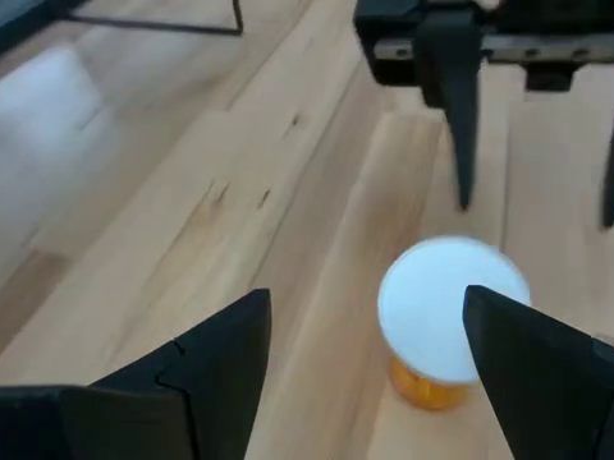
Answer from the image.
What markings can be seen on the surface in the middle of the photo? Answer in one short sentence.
It has wood grain with a few small dark knots or streaks.
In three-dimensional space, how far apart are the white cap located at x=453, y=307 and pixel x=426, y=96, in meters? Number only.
0.126
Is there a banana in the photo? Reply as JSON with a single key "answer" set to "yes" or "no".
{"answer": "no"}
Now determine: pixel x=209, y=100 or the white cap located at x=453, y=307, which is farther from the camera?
pixel x=209, y=100
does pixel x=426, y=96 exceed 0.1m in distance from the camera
yes
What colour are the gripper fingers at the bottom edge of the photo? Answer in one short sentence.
The gripper fingers are black.
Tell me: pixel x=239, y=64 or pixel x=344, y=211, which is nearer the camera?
pixel x=344, y=211
